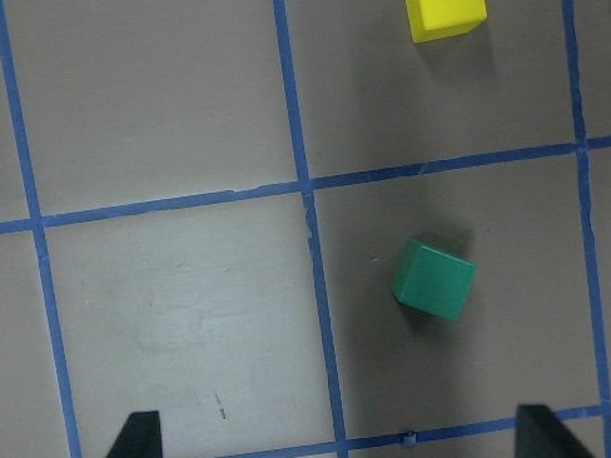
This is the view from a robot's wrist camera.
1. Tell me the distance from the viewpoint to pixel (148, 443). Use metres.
Roughly 0.128 metres
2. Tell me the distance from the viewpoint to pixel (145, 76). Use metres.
Roughly 0.492 metres
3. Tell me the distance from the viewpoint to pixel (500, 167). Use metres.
Roughly 0.508 metres
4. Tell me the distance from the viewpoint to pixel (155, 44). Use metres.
Roughly 0.487 metres
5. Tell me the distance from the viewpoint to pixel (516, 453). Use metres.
Roughly 0.141 metres
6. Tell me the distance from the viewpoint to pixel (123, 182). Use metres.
Roughly 0.506 metres
